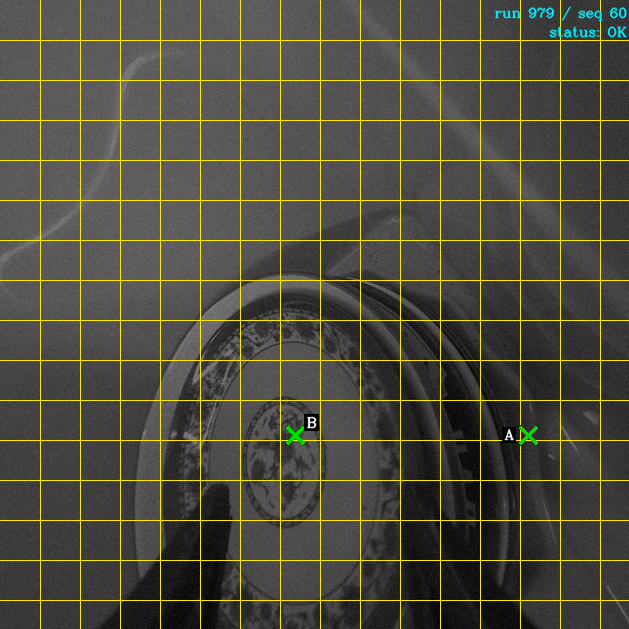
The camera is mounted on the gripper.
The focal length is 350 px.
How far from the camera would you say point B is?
around 0.173 metres

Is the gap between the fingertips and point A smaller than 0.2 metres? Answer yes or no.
yes

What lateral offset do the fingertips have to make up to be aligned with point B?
left: 0.007 metres

